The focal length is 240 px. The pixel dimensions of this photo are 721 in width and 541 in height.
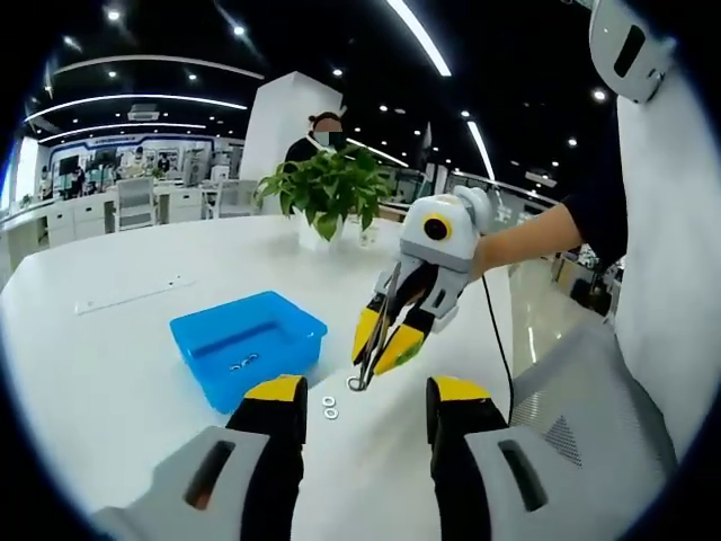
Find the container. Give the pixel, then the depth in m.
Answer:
(249, 339), 0.293 m

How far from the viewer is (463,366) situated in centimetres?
32.8

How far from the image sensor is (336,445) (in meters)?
0.180

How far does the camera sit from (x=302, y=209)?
595mm

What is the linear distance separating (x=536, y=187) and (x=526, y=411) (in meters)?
6.103

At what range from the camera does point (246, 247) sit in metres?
0.647

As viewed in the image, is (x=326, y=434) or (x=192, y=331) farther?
(x=192, y=331)

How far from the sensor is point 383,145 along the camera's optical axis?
504.9 centimetres

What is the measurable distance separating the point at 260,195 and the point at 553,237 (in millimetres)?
675

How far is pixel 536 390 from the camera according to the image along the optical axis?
25.3cm

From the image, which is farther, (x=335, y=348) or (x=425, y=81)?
(x=425, y=81)

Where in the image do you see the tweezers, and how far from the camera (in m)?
[377, 331], 0.187 m

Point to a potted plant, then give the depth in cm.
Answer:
(328,192), 55.3 cm

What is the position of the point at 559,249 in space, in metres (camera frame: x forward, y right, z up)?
(0.262, 0.284, 0.031)

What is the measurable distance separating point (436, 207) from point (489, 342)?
33.6cm

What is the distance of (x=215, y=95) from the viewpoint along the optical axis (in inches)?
119.62

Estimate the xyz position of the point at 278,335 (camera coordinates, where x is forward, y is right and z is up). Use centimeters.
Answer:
(32.0, -12.5, -9.3)

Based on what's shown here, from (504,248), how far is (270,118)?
366.2 cm

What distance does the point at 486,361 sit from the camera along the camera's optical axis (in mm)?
349

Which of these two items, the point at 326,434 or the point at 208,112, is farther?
the point at 208,112
